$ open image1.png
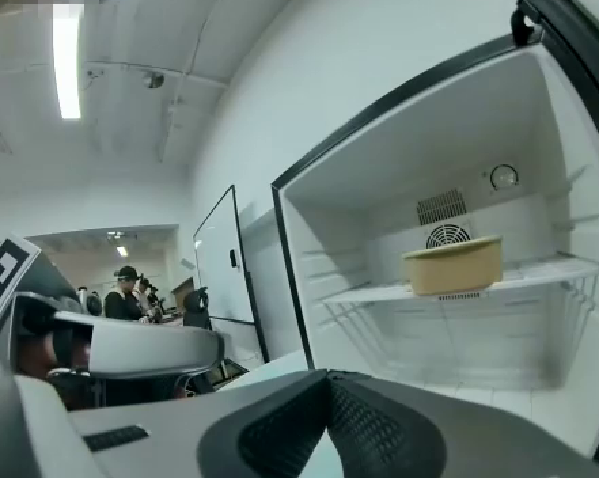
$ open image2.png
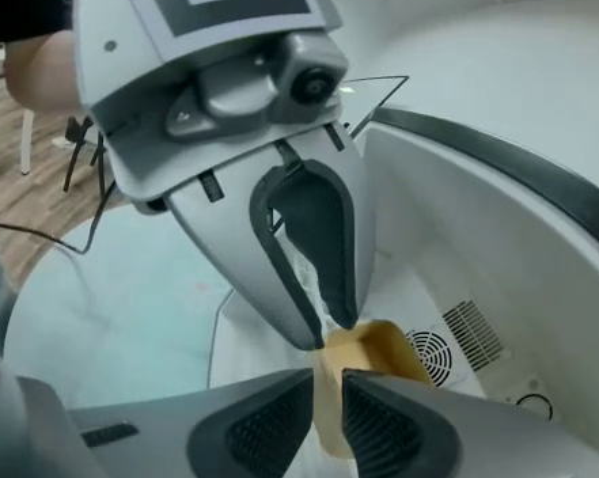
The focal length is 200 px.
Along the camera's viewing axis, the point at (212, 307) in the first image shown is 186cm out.
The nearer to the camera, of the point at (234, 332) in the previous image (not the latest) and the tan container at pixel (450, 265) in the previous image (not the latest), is the tan container at pixel (450, 265) in the previous image (not the latest).
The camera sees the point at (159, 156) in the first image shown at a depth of 292cm.
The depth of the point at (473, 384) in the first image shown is 22cm.
